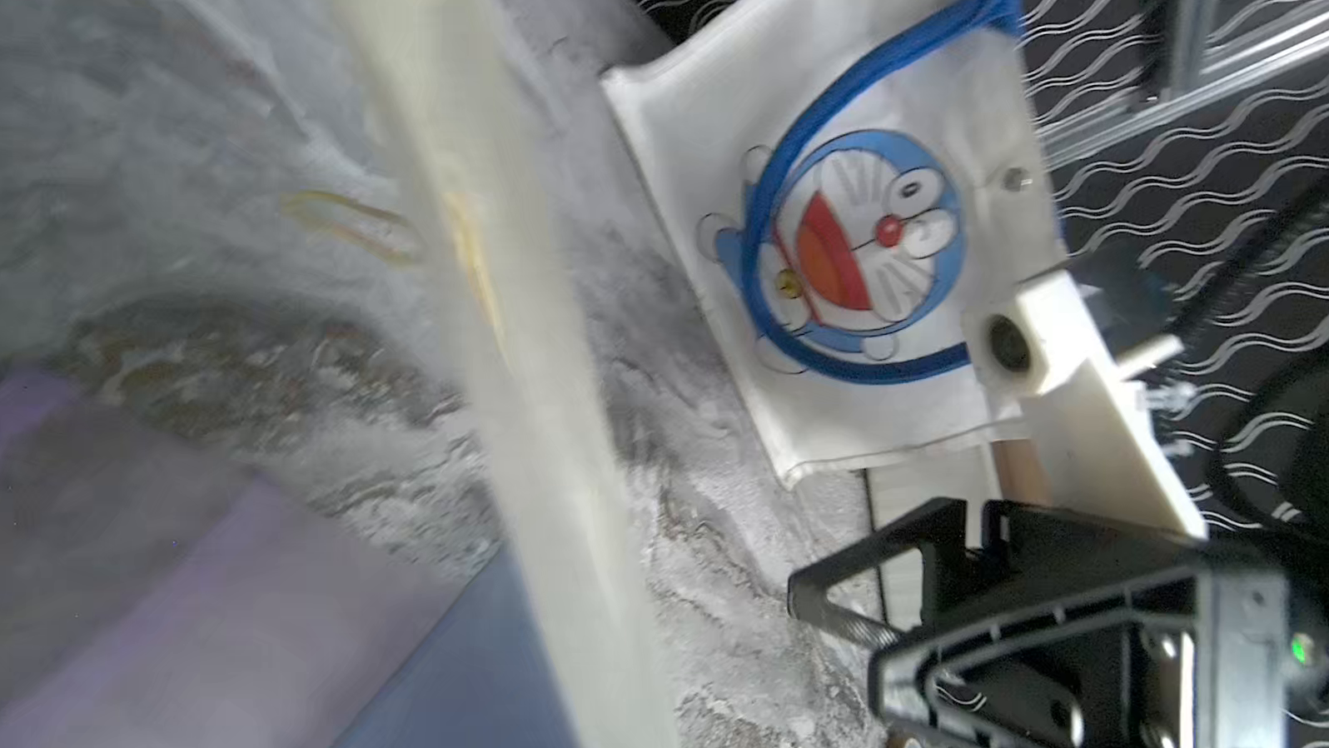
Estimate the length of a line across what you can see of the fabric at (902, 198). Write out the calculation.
True size ≈ 20.1 cm
Opposite edges: (677, 249), (1038, 168)
Apparent size = √((1038 - 677)² + (249 - 168)²) = 370 px
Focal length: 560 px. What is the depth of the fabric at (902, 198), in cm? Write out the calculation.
Distance from the camera = focal length × true size / apparent size = 560 × 20.1 / 370 = 30.4 cm
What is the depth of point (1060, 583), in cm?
15.1
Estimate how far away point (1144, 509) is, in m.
0.17
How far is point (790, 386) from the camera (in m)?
0.38
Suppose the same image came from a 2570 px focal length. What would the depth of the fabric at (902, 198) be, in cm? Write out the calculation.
Distance from the camera = focal length × true size / apparent size = 2570 × 20.1 / 370 = 139.6 cm
